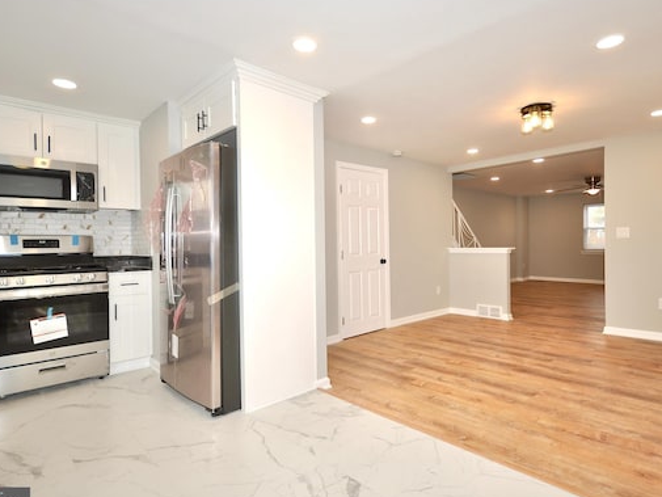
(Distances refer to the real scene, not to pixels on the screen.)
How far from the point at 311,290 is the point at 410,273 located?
2797mm

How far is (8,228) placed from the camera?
3.52 metres

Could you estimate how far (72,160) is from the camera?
11.7 feet

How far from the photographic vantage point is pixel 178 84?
295 centimetres

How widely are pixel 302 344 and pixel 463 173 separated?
4629 millimetres

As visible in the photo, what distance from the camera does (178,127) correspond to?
3343 millimetres

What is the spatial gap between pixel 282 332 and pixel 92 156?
8.12 feet

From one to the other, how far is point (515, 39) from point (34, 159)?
3.77 m

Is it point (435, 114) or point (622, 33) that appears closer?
point (622, 33)

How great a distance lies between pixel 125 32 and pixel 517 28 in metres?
2.21

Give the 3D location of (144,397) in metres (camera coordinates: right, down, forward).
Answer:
(-1.37, 1.10, 3.00)

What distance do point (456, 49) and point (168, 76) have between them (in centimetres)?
200

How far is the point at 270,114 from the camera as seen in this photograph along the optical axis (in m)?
2.74

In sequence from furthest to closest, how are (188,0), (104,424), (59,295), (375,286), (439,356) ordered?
(375,286)
(439,356)
(59,295)
(104,424)
(188,0)

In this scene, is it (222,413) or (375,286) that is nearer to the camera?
(222,413)

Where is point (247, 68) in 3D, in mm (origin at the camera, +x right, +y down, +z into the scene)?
(-551, -1200, 2581)

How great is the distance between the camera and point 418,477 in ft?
6.12

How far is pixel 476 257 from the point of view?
5.70 meters

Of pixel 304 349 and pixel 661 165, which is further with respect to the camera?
pixel 661 165

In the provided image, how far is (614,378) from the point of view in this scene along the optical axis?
3.02 meters

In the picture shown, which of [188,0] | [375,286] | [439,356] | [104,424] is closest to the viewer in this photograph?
[188,0]

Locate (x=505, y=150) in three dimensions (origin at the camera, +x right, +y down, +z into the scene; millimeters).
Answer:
(2363, -1332, 4998)

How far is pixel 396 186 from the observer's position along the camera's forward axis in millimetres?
5305
